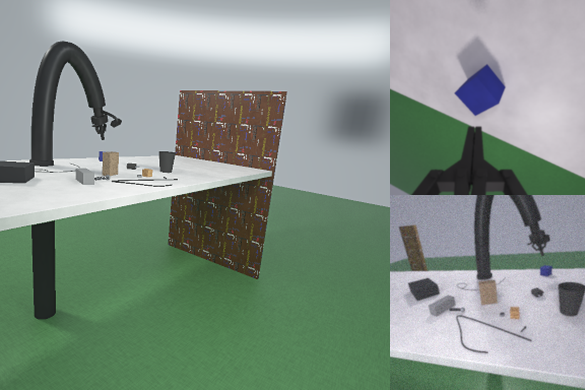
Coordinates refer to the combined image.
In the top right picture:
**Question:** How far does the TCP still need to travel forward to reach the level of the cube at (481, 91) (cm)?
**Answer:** 6.4 centimeters

